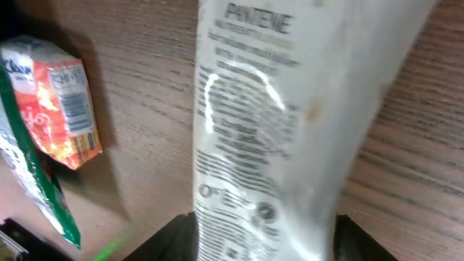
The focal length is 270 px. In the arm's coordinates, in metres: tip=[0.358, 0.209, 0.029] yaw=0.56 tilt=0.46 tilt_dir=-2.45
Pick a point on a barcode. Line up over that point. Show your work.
Barcode: at (74, 101)
Going straight down, the gripper lands at: (261, 224)
Error right in the picture: about -0.138 m
Error up in the picture: about 0.017 m
Picture right, in the arm's axes = (cos(yaw), sin(yaw)) = (cos(0.56), sin(0.56)) = (0.847, 0.531)
Picture up, in the arm's axes = (-sin(yaw), cos(yaw)) = (-0.531, 0.847)
Move = error right * picture right + error up * picture up = -0.138 * (0.847, 0.531) + 0.017 * (-0.531, 0.847) = (-0.126, -0.059) m
Goal = tip + move = (0.358, 0.209) + (-0.126, -0.059) = (0.232, 0.150) m
Distance to move = sqrt((-0.126)^2 + (-0.059)^2) = 0.139 m
Already lined up (within 0.02 m)? 0.139 >= 0.02, so no
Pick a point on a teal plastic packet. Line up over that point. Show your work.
Teal plastic packet: at (17, 147)
Going straight down, the gripper lands at: (261, 224)
Error right in the picture: about -0.171 m
Error up in the picture: about -0.011 m, after correcting for the viewing angle (in raw pixels, the point is above the landing spot)
Picture right, in the arm's axes = (cos(yaw), sin(yaw)) = (cos(0.56), sin(0.56)) = (0.847, 0.531)
Picture up, in the arm's axes = (-sin(yaw), cos(yaw)) = (-0.531, 0.847)
Move = error right * picture right + error up * picture up = -0.171 * (0.847, 0.531) + (-0.011) * (-0.531, 0.847) = (-0.139, -0.100) m
Goal = tip + move = (0.358, 0.209) + (-0.139, -0.100) = (0.219, 0.109) m
Distance to move = sqrt((-0.139)^2 + (-0.100)^2) = 0.171 m
Already lined up (within 0.02 m)? 0.171 >= 0.02, so no
